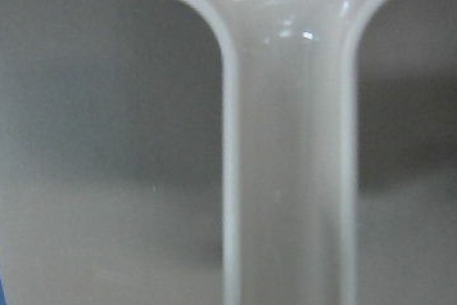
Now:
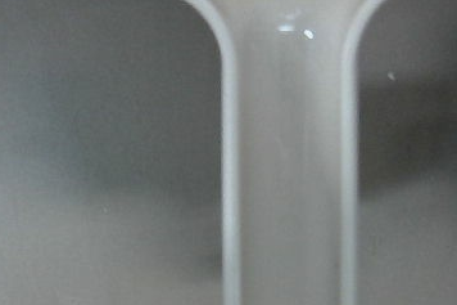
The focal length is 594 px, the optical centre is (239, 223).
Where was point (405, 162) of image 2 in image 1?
out of view
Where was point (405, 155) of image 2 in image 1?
out of view
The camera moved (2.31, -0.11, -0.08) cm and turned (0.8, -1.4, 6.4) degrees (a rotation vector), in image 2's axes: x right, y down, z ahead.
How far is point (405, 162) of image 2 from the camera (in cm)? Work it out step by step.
In image 1: out of view, so can't triangulate
Estimated depth ≈ 21.5 cm
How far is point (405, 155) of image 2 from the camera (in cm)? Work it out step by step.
In image 1: out of view, so can't triangulate
Estimated depth ≈ 21.4 cm
